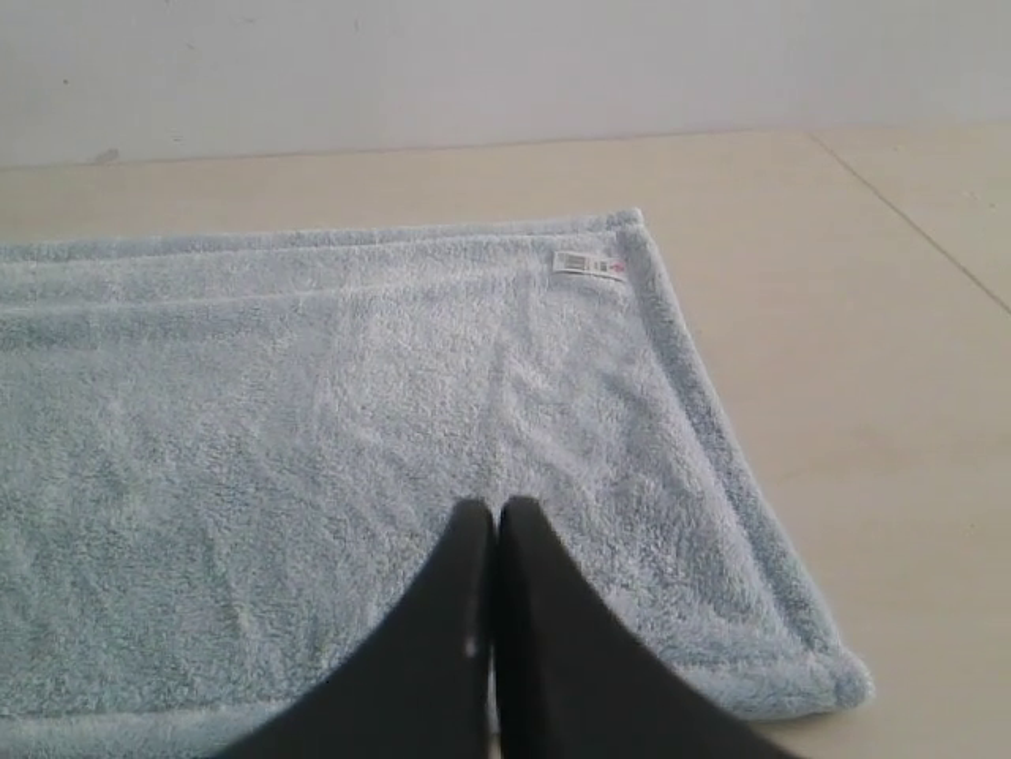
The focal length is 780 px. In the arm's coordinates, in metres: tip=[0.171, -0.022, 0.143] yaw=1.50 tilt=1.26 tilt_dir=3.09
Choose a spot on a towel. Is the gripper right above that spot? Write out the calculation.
Towel: pixel (250, 419)
Where the gripper would land: below the picture
Gap right in the picture ≈ -0.127 m
Gap up in the picture ≈ 0.202 m
Picture right, in the arm's axes = (cos(yaw), sin(yaw)) = (cos(1.50), sin(1.50)) = (0.071, 0.997)
Picture up, in the arm's axes = (-sin(yaw), cos(yaw)) = (-0.997, 0.071)
Move = gap right · picture right + gap up · picture up = -0.127 · (0.071, 0.997) + 0.202 · (-0.997, 0.071) = (-0.210, -0.112) m
Target = tip + move = (0.171, -0.022) + (-0.210, -0.112) = (-0.039, -0.134) m
Distance to move = √((-0.210)² + (-0.112)²) = 0.238 m
Lined up (within 0.02 m)? 0.238 ≥ 0.02, so no
